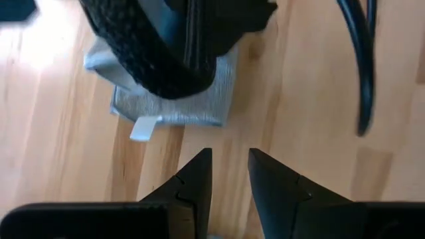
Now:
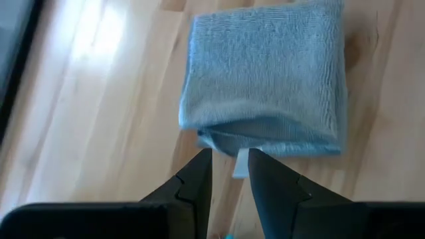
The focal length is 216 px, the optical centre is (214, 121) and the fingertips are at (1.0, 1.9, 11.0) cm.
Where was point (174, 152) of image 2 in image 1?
[114, 148]
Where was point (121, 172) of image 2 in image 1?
[63, 174]
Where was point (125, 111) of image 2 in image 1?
[62, 114]
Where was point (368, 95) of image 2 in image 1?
[273, 77]
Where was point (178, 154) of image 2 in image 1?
[117, 150]
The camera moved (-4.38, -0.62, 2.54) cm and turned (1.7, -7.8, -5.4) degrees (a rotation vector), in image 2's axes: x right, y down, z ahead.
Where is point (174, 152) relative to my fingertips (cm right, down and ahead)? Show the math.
Same point in image 1: (114, 148)
Lens distortion: small
Corrected for the turn = (114, 148) rotated by (-1.7, 7.8, 5.4) degrees = (145, 145)
Shift in x = 145 - 174 = -29 px
Pixels from centre = 145 - 214 = -69 px
Depth = (focal length * move right - pixels from centre * move ahead) / shift = (216 * (-4.38) - (-69) * 2.54) / (-29) = (-946.08 - (-175.26)) / (-29) = -770.82 / (-29) = 26.6 cm
Right of the camera = (x - centre x) * depth / focal length = (174 - 214) * 26.6 / 216 = -4.9 cm
Down from the camera = (y - centre y) * depth / focal length = (152 - 121) * 26.6 / 216 = 3.8 cm
Offset = (right, down, depth) - fingertips = (-4.9, 3.8, 26.6) - (1.0, 1.9, 11.0) = (-5.9, 1.9, 15.6) cm
Is that point where the fingertips would close? no
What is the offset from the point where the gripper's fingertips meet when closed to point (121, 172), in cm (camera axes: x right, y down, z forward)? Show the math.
Same point in image 1: (63, 174)
Lens distortion: small
Corrected for the turn = (63, 174) rotated by (-1.7, 7.8, 5.4) degrees = (98, 164)
Shift in x = 98 - 121 = -23 px
Pixels from centre = 98 - 214 = -116 px
Depth = (focal length * move right - pixels from centre * move ahead) / shift = (216 * (-4.38) - (-116) * 2.54) / (-23) = (-946.08 - (-294.64)) / (-23) = -651.44 / (-23) = 28.3 cm
Right of the camera ≈ -12.3 cm
Down from the camera ≈ 6.8 cm
Offset = (right, down, depth) - fingertips = (-12.3, 6.8, 28.3) - (1.0, 1.9, 11.0) = (-13.3, 4.9, 17.3) cm
Is that point where the fingertips would close? no
